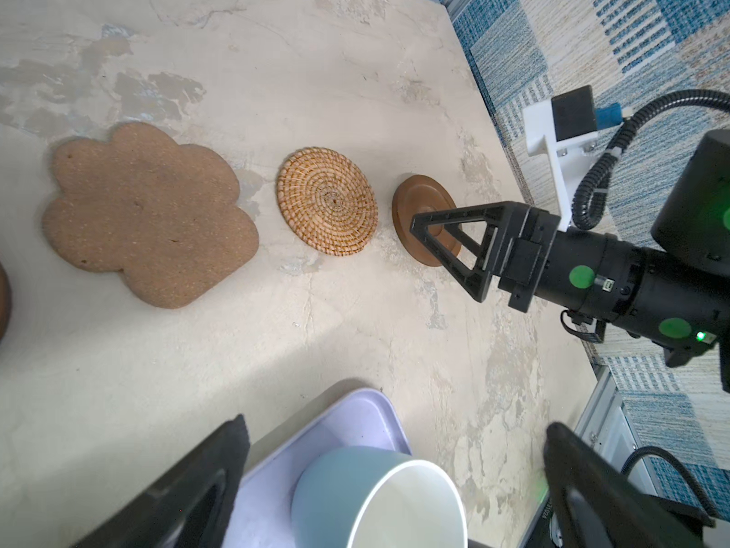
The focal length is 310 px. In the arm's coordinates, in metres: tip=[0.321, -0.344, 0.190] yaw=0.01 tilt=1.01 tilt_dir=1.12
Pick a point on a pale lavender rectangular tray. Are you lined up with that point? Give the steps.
Pale lavender rectangular tray: pixel (361, 421)
Spot straight below the gripper: (253, 420)
Gap right in the picture: about 0.088 m
Gap up in the picture: about -0.003 m
Picture right, in the arm's axes = (cos(yaw), sin(yaw)) = (cos(0.01), sin(0.01)) = (1.000, 0.010)
Picture up, in the arm's axes = (-sin(yaw), cos(yaw)) = (-0.010, 1.000)
Move = gap right * picture right + gap up * picture up = 0.088 * (1.000, 0.010) + (-0.003) * (-0.010, 1.000) = (0.088, -0.002) m
Target = tip + move = (0.321, -0.344) + (0.088, -0.002) = (0.409, -0.346) m
Distance to move = sqrt(0.088^2 + (-0.002)^2) = 0.088 m
Lined up (within 0.02 m)? 0.088 >= 0.02, so no
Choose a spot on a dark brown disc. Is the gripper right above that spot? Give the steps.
Dark brown disc: pixel (419, 197)
Spot straight below the gripper: (253, 420)
Gap right in the picture: about 0.150 m
Gap up in the picture: about 0.230 m
Picture right, in the arm's axes = (cos(yaw), sin(yaw)) = (cos(0.01), sin(0.01)) = (1.000, 0.010)
Picture up, in the arm's axes = (-sin(yaw), cos(yaw)) = (-0.010, 1.000)
Move = gap right * picture right + gap up * picture up = 0.150 * (1.000, 0.010) + 0.230 * (-0.010, 1.000) = (0.148, 0.232) m
Target = tip + move = (0.321, -0.344) + (0.148, 0.232) = (0.469, -0.112) m
Distance to move = sqrt(0.148^2 + 0.232^2) = 0.275 m
Lined up (within 0.02 m)? 0.275 >= 0.02, so no
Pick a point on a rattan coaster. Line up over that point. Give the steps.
Rattan coaster: pixel (325, 191)
Spot straight below the gripper: (253, 420)
Gap right in the picture: about 0.032 m
Gap up in the picture: about 0.193 m
Picture right, in the arm's axes = (cos(yaw), sin(yaw)) = (cos(0.01), sin(0.01)) = (1.000, 0.010)
Picture up, in the arm's axes = (-sin(yaw), cos(yaw)) = (-0.010, 1.000)
Move = gap right * picture right + gap up * picture up = 0.032 * (1.000, 0.010) + 0.193 * (-0.010, 1.000) = (0.030, 0.193) m
Target = tip + move = (0.321, -0.344) + (0.030, 0.193) = (0.351, -0.151) m
Distance to move = sqrt(0.030^2 + 0.193^2) = 0.195 m
Lined up before the move (within 0.02 m)? 0.195 >= 0.02, so no
